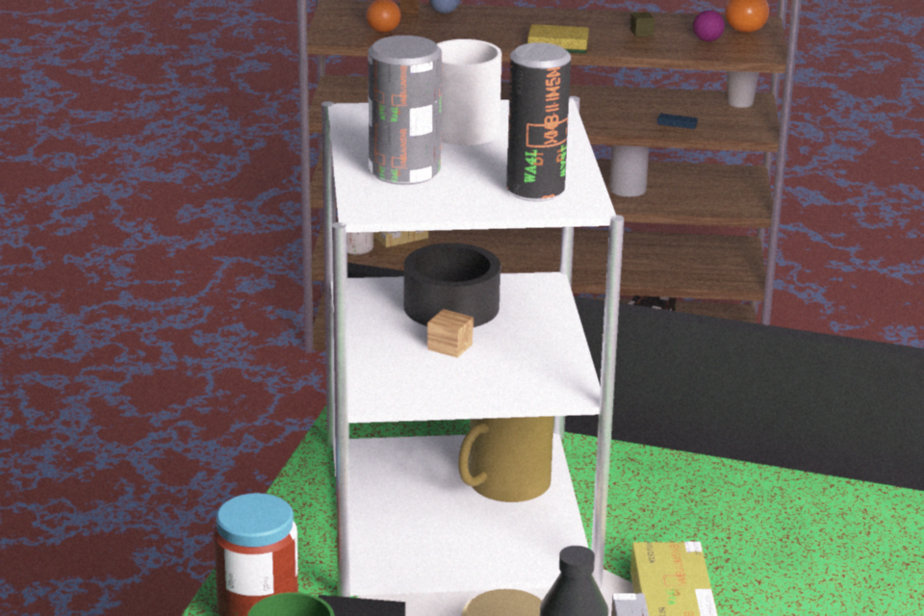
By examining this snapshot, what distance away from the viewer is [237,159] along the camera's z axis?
4.772m

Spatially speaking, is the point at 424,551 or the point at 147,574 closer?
the point at 424,551

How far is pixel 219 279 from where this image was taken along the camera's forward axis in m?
4.246

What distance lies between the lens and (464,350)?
2018 mm

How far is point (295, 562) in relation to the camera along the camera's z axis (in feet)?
6.372

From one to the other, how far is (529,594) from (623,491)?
0.845ft

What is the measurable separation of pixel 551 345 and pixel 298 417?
5.874 feet

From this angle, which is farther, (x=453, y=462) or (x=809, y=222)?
(x=809, y=222)

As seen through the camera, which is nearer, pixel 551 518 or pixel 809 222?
pixel 551 518

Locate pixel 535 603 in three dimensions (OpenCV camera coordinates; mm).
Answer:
(68, 274, 1941)

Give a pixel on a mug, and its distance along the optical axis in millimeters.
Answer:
(508, 457), 2115 millimeters

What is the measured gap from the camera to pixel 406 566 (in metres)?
2.038

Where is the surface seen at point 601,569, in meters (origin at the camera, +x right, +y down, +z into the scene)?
(0.134, 0.252, 2.011)

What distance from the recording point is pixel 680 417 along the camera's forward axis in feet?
7.453

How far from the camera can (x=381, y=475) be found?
2180 mm

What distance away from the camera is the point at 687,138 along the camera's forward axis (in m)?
3.741

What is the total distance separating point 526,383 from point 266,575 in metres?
0.301

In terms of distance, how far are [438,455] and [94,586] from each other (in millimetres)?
1260
